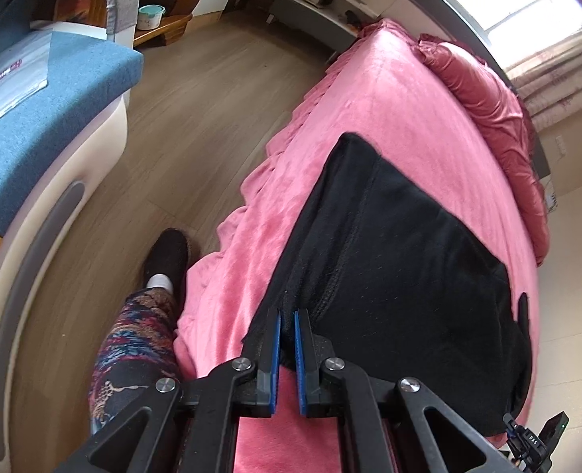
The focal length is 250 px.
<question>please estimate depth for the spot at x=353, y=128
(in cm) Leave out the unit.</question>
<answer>26.4</answer>
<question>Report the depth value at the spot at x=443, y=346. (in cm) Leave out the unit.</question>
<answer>18.3</answer>
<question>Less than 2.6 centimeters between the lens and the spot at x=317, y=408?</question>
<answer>No</answer>
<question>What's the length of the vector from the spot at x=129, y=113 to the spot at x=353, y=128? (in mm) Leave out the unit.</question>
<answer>706</answer>
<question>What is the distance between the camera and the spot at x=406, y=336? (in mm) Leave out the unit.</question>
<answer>171</answer>
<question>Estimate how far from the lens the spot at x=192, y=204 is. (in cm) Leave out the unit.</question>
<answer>60.2</answer>
